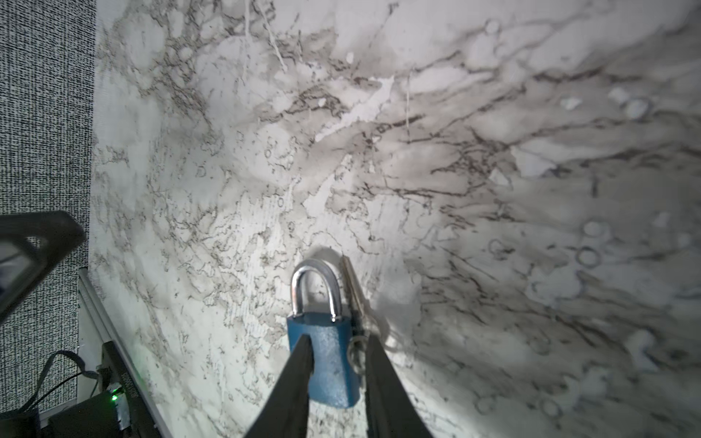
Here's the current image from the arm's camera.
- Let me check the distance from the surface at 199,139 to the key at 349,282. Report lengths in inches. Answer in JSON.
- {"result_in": 6.7}
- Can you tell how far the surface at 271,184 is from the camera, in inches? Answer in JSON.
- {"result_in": 6.0}
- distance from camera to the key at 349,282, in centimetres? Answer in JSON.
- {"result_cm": 12.0}
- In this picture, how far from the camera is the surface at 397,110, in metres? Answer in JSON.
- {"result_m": 0.105}
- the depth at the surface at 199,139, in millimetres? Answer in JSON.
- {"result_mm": 202}
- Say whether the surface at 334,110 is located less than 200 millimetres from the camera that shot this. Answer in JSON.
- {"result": true}
